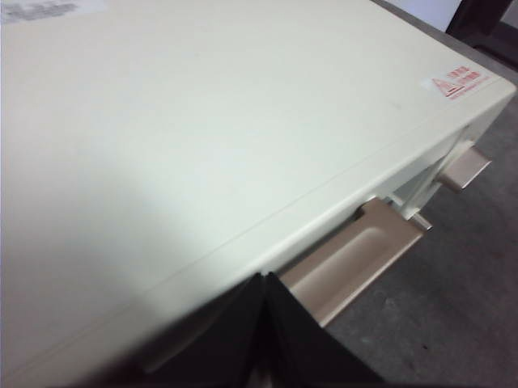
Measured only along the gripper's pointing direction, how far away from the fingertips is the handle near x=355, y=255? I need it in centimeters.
2.4
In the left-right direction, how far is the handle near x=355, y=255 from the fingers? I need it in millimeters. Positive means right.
35
